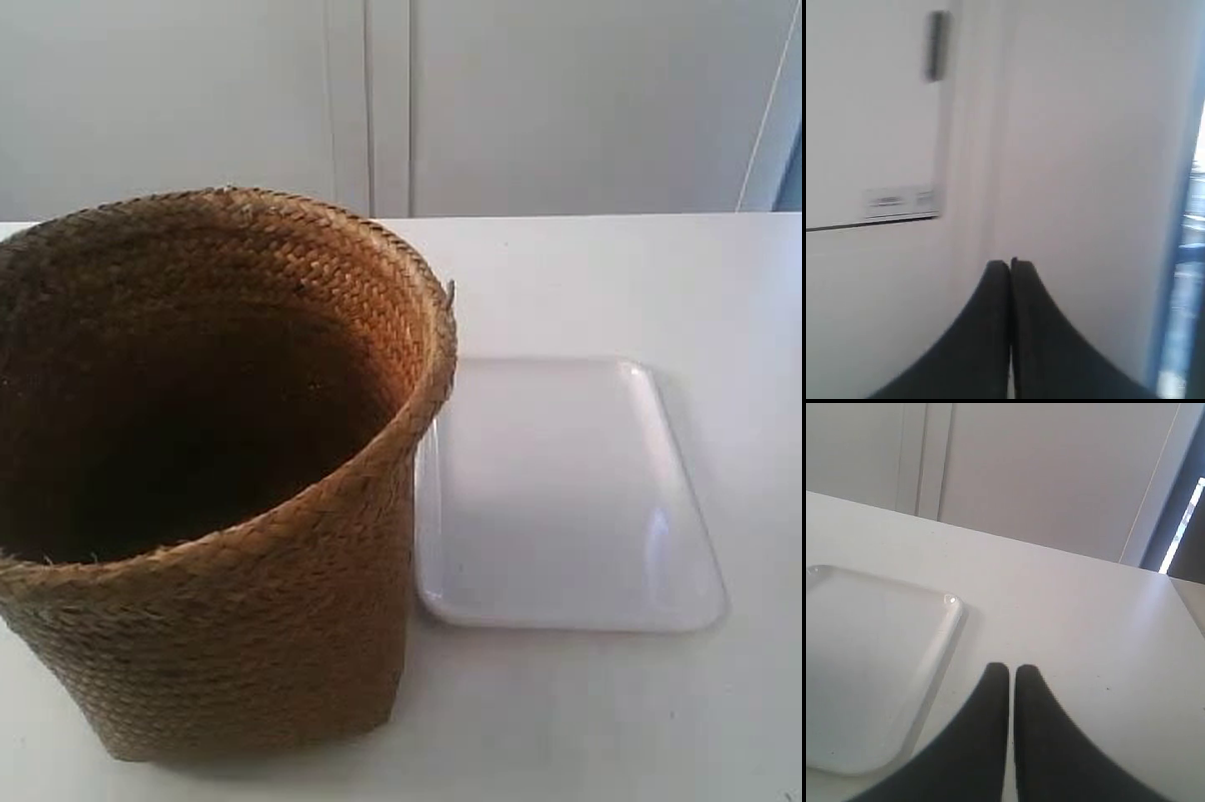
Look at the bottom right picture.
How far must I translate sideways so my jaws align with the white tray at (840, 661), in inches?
left: 6.2 in
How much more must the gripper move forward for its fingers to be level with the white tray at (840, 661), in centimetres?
23.7 cm
